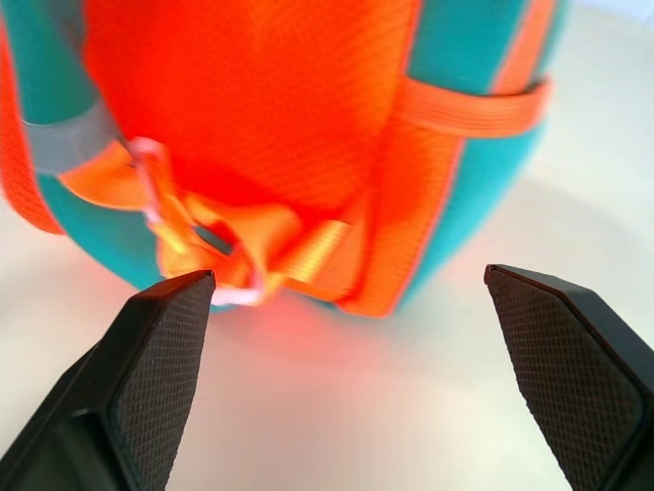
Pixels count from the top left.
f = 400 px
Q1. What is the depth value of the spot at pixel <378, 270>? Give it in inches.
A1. The spot at pixel <378, 270> sits about 5 inches away.

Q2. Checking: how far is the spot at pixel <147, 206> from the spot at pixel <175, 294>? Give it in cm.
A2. Close to 6 centimetres.

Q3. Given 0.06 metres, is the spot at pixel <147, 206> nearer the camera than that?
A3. No

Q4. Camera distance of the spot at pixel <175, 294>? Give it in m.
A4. The camera is 0.08 metres from the spot at pixel <175, 294>.

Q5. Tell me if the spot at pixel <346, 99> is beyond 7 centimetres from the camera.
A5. Yes

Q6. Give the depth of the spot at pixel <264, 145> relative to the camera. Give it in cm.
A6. About 12 centimetres from the camera.

